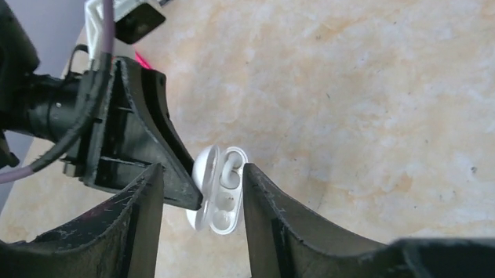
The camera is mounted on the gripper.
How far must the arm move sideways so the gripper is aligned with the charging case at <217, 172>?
right by 0.3 inches
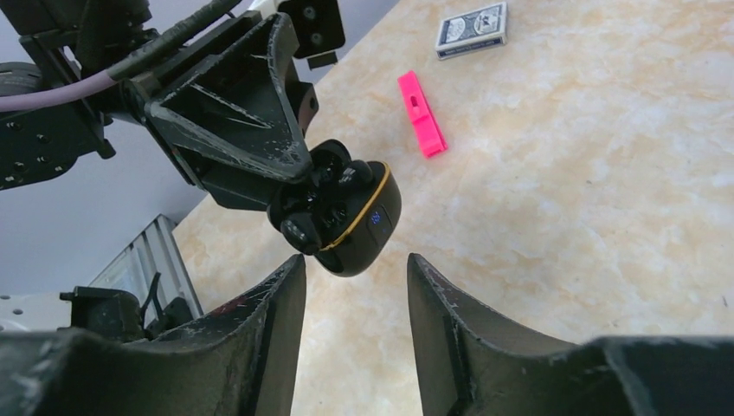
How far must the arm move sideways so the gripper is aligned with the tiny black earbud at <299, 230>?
left by 0.9 inches
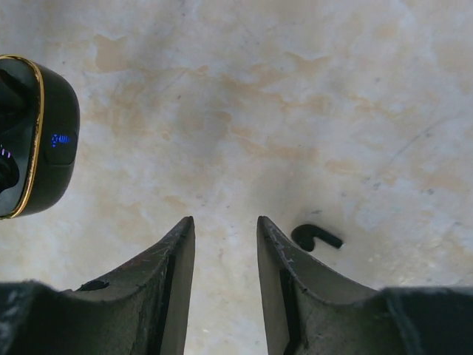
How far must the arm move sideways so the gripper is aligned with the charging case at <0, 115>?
left by 2.7 inches
